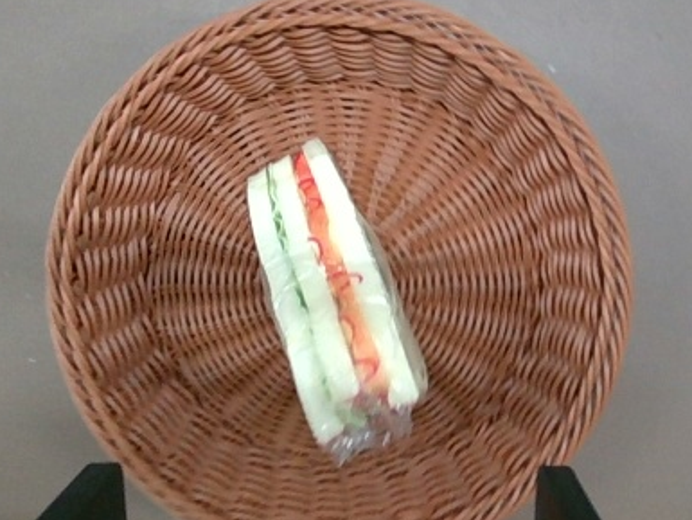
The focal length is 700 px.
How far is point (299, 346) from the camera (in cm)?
29.8
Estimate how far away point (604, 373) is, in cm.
35.2
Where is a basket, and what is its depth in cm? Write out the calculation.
Location: (477, 175)
Opposite edges: (49, 279), (629, 279)
Span in pixels = 629 - 49 = 580 px
True span: about 28.8 cm
Depth = focal length * true span / span in pixels = 700 * 28.8 / 580 = 34.8 cm
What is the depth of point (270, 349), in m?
0.391
